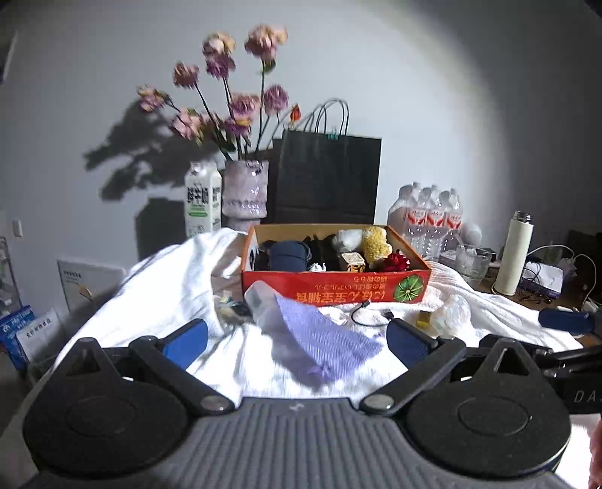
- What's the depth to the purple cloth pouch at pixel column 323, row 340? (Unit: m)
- 0.33 metres.
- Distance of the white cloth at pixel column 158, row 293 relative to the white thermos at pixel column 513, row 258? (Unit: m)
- 0.77 metres.
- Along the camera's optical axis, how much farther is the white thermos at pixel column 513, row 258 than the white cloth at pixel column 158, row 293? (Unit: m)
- 0.12 metres.
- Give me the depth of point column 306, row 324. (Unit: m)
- 0.35 metres.
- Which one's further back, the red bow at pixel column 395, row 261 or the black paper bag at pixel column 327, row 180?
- The black paper bag.
